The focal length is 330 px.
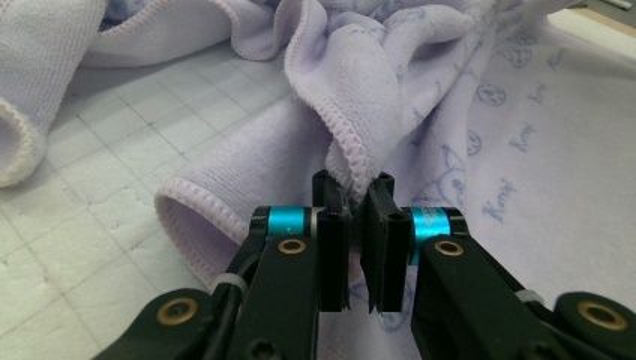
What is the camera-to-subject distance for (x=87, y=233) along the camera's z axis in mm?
111

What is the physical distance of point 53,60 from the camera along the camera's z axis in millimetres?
126

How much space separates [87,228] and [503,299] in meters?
0.125

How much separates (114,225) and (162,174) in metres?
0.026

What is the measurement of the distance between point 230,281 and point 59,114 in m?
0.130

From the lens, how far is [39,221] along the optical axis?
11.1cm

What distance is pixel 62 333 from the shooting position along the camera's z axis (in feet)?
0.303

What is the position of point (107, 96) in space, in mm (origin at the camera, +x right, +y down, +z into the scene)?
(-98, -38, 151)

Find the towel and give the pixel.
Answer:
(348, 141)

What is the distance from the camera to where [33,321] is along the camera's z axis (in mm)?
93

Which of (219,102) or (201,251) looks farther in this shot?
(219,102)

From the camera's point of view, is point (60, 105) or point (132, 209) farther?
point (60, 105)

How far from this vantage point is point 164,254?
10.4cm

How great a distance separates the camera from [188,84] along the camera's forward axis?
0.542ft

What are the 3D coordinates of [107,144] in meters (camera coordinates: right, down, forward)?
(-0.087, -0.014, 0.134)

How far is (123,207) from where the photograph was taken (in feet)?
0.389

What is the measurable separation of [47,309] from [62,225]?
0.094ft

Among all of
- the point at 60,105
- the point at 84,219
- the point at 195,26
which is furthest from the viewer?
the point at 195,26
